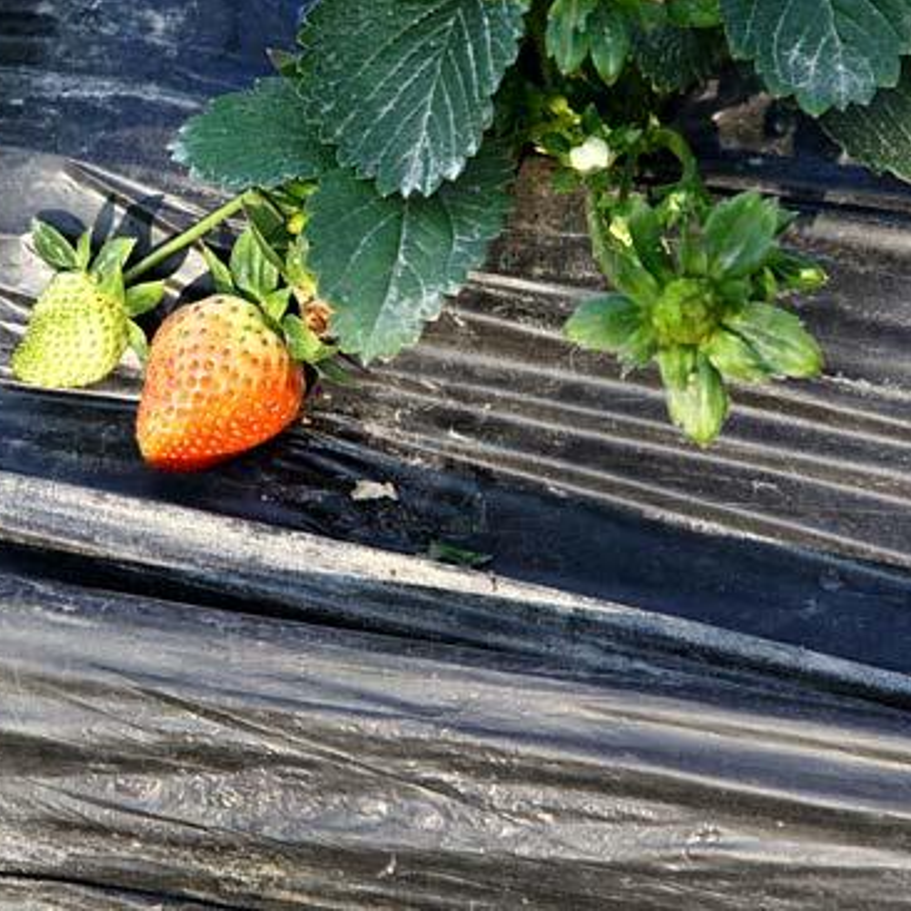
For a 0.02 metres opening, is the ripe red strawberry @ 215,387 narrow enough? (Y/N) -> N
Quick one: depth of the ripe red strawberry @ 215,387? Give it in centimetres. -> 64.6
